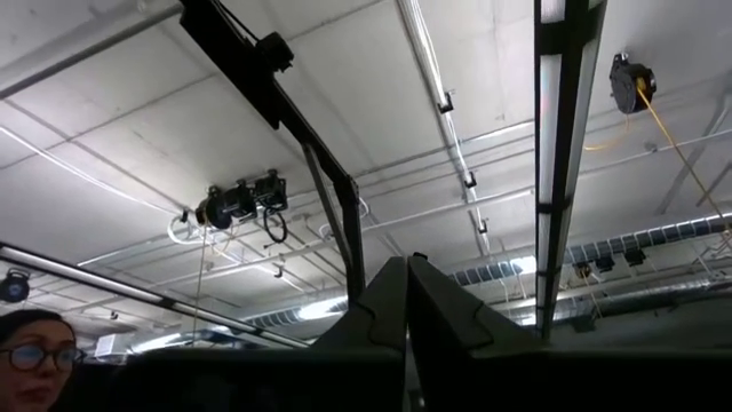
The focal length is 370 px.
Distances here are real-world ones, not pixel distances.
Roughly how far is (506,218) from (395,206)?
1094 mm

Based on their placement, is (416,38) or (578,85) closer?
(578,85)

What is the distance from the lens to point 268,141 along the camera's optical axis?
246.3 cm

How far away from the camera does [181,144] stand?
94.16 inches

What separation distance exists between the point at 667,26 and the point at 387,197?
2.125 metres

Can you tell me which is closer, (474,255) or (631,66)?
(631,66)

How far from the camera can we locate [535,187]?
81.66 inches

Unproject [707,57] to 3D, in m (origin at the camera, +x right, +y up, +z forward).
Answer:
(2.008, 0.894, 2.173)

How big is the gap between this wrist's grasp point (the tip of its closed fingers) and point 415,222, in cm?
350.7

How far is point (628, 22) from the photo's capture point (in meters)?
1.969

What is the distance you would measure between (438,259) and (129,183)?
3.005 metres

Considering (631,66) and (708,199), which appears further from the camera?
(708,199)

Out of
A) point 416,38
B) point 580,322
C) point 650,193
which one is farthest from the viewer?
point 580,322

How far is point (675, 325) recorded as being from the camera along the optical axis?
4.600 m

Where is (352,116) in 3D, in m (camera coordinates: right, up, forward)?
(-0.098, 0.622, 2.485)

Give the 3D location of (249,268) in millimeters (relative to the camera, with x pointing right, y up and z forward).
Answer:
(-1185, -597, 3733)

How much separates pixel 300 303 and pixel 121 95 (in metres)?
2.955

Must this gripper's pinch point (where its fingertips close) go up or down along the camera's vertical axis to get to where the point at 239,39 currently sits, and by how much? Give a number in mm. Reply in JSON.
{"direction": "up", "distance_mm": 292}

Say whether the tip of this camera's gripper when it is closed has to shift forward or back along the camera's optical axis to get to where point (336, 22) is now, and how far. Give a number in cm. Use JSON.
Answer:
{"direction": "forward", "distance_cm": 183.3}

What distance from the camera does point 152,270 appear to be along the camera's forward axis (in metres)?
3.582

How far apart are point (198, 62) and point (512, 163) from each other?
2.345 metres

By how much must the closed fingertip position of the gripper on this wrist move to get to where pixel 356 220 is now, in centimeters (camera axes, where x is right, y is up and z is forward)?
(-3.8, -0.8, 78.8)

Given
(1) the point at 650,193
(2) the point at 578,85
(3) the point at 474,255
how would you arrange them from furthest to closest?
(3) the point at 474,255 → (1) the point at 650,193 → (2) the point at 578,85

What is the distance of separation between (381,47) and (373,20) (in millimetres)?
168

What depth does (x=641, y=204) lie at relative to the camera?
332.9cm

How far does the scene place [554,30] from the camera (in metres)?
1.206

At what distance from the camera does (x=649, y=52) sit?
2120mm
